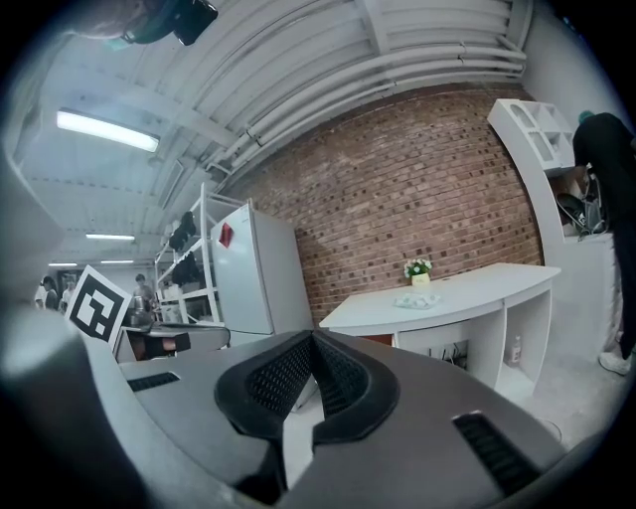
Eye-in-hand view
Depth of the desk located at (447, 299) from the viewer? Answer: Estimated at 0.538 m.
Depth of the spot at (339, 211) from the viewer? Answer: Estimated at 1.261 m.
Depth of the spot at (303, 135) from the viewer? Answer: Estimated at 1.417 m.
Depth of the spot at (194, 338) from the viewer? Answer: Estimated at 0.136 m.
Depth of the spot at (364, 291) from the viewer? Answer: Estimated at 1.174 m.
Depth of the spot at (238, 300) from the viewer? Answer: Estimated at 0.936 m.
